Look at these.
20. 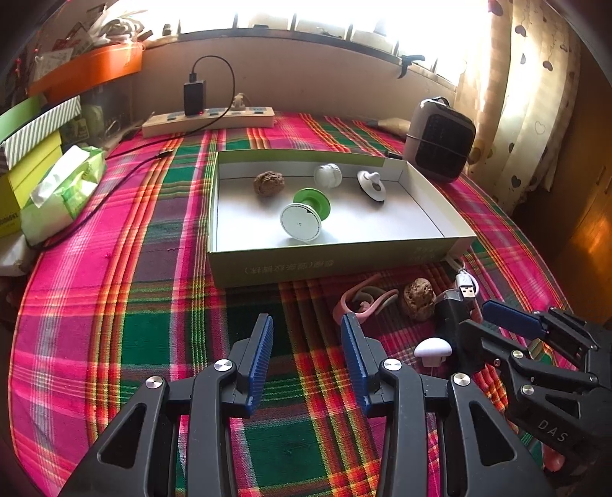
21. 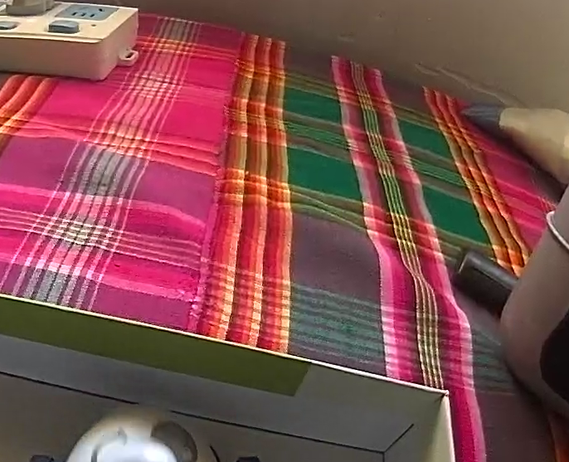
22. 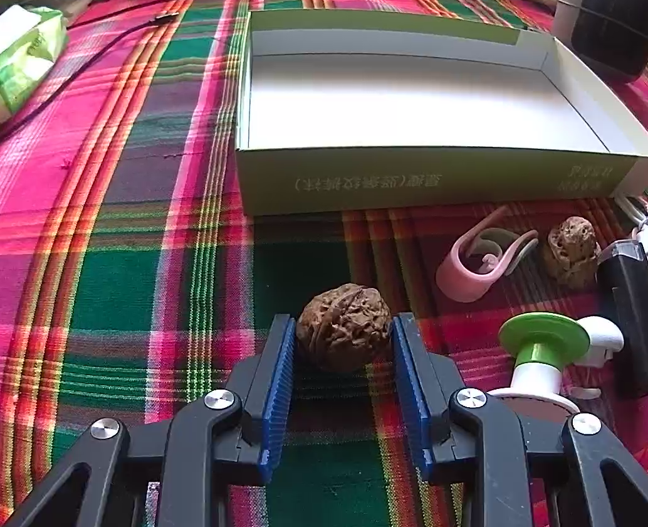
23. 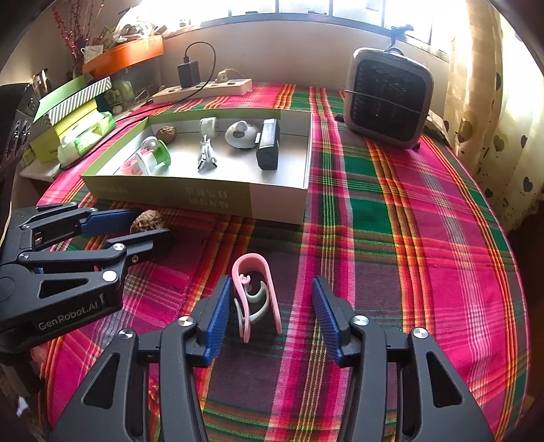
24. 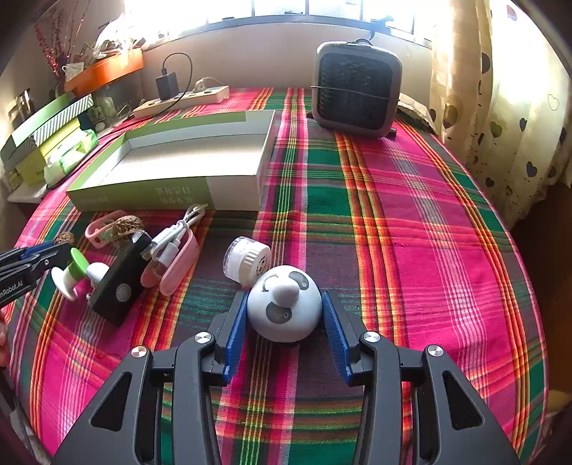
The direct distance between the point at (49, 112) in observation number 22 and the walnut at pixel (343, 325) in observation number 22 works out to 24 cm.
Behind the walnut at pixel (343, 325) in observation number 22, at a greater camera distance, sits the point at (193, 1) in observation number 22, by 20 cm.
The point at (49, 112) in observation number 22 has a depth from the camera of 20 cm.
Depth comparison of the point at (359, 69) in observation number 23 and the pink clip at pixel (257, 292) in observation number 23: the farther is the point at (359, 69) in observation number 23.
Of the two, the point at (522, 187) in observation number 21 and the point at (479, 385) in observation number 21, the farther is the point at (522, 187) in observation number 21.
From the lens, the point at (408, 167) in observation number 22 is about 14 cm away.
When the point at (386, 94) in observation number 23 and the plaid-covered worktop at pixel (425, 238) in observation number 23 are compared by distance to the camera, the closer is the plaid-covered worktop at pixel (425, 238) in observation number 23.
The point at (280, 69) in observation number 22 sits 22 cm from the camera.
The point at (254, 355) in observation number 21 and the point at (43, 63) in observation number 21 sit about 24 cm from each other.
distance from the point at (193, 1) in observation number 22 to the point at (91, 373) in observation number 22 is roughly 36 cm
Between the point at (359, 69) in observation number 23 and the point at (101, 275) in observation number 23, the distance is 31 cm.
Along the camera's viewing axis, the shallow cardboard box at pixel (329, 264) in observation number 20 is 16 cm out.
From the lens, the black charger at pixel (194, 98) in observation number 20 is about 32 cm away.
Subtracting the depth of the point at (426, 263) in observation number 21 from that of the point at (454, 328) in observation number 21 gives -3 cm.
